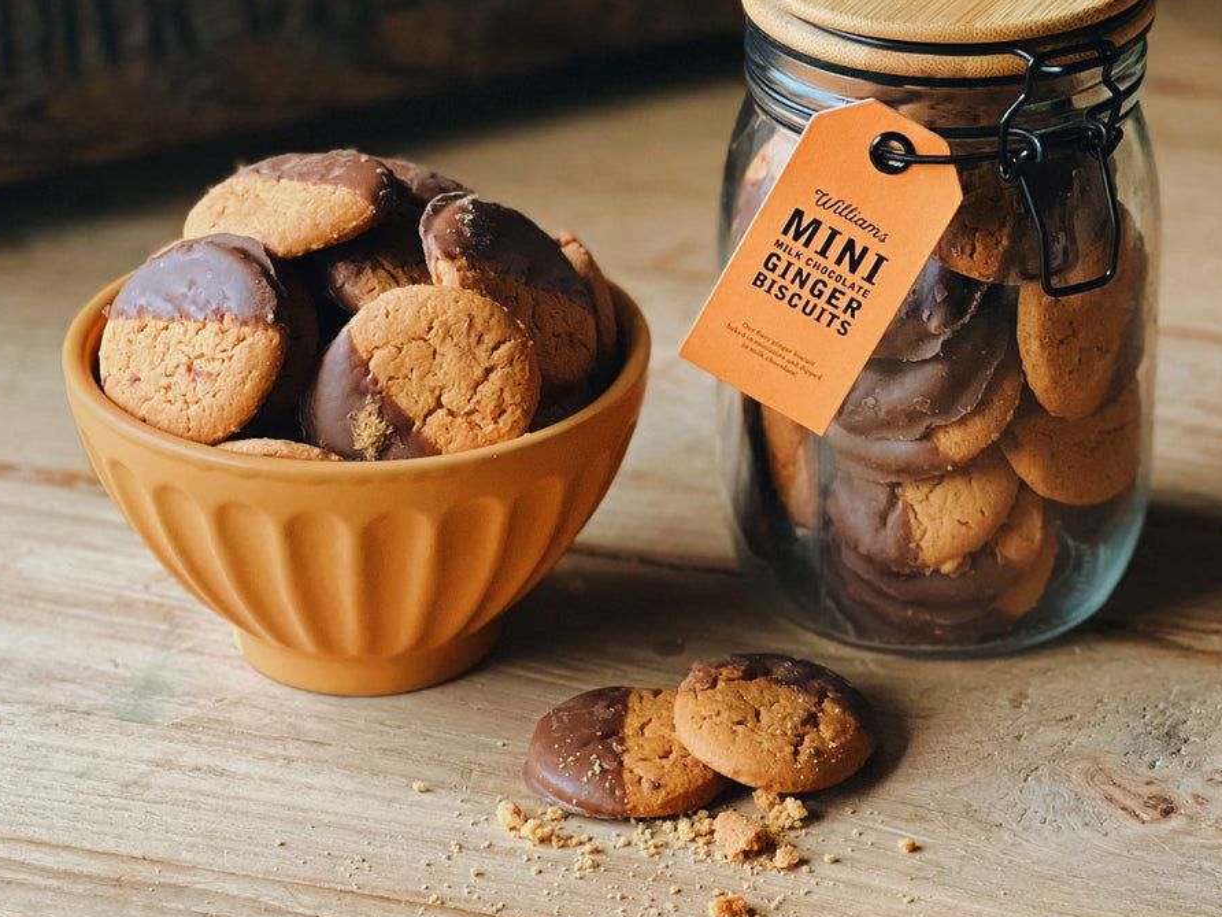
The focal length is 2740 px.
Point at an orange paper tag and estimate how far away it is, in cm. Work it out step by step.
Position in the image: (825, 265)
Edges: (748, 394), (907, 119)
Apparent size = √((907 − 748)² + (394 − 119)²) = 318 px
Physical size ≈ 7.1 cm
Depth = focal length × physical size / apparent size = 2740 × 7.1 / 318 = 61.2 cm
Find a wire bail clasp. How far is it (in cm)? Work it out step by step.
Position in the image: (1065, 139)
Edges: (1065, 48), (1067, 295)
Apparent size = √((1067 − 1065)² + (295 − 48)²) = 247 px
Physical size ≈ 5.4 cm
Depth = focal length × physical size / apparent size = 2740 × 5.4 / 247 = 59.9 cm
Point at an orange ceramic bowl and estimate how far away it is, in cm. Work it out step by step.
Position in the image: (359, 528)
Edges: (125, 516), (577, 532)
Apparent size = √((577 − 125)² + (532 − 516)²) = 452 px
Physical size ≈ 10.1 cm
Depth = focal length × physical size / apparent size = 2740 × 10.1 / 452 = 61.2 cm
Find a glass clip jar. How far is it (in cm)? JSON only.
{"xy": [1000, 294], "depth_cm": 61.5}
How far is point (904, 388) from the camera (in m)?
0.62
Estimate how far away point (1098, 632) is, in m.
0.68
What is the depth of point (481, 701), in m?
0.65
